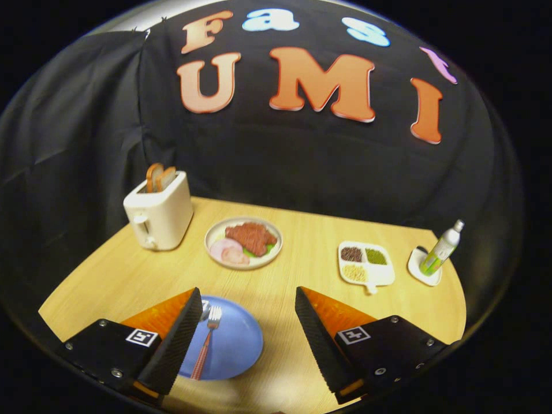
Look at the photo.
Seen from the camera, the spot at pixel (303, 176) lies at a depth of 68.6 cm.
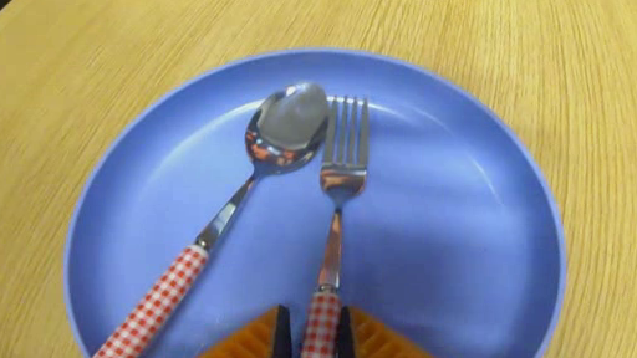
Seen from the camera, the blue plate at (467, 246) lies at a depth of 16.6 cm.
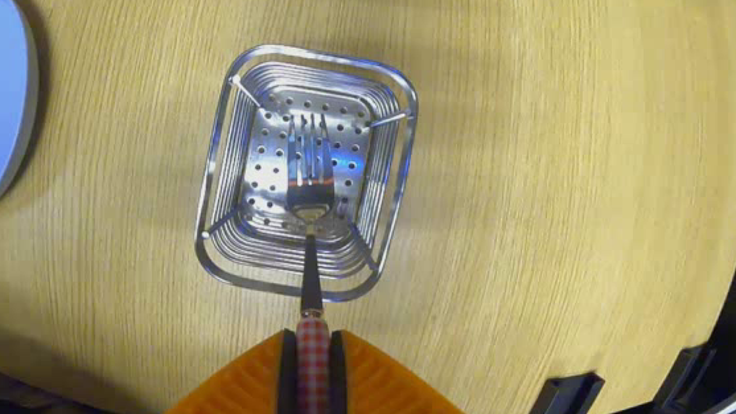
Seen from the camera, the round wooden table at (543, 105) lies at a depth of 25.9 cm.
